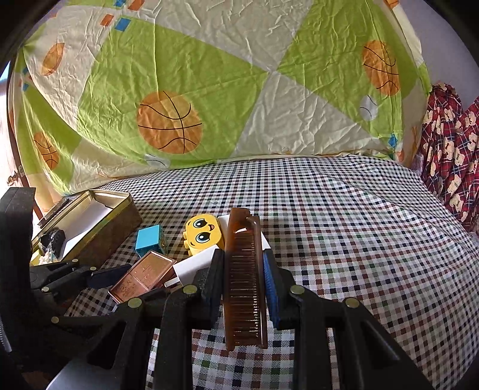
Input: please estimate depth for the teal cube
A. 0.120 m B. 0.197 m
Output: B
